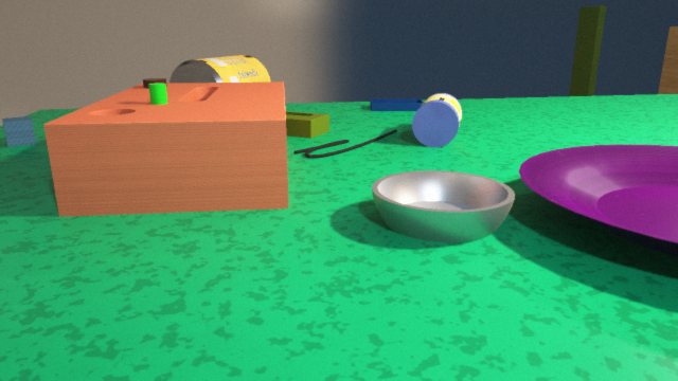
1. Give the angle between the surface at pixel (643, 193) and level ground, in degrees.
around 0 degrees
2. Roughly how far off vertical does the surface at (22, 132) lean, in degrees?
around 0 degrees
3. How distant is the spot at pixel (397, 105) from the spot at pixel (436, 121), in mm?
around 223 millimeters
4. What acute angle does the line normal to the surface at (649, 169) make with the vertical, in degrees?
around 24 degrees
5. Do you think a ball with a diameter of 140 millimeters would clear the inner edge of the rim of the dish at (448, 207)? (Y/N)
N
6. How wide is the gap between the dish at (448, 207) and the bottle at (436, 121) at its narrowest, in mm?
around 155 millimeters
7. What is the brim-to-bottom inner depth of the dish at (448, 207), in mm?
around 17 millimeters
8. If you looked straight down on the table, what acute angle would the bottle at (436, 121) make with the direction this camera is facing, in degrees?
around 15 degrees
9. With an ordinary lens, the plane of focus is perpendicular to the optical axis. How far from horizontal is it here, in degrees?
around 73 degrees
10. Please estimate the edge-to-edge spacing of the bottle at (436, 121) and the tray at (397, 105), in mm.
around 120 millimeters
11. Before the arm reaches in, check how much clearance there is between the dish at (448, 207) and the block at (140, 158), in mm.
around 53 millimeters
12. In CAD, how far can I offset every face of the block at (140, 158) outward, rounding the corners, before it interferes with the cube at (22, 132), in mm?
around 103 millimeters
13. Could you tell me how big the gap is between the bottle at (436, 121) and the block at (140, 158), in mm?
around 117 millimeters
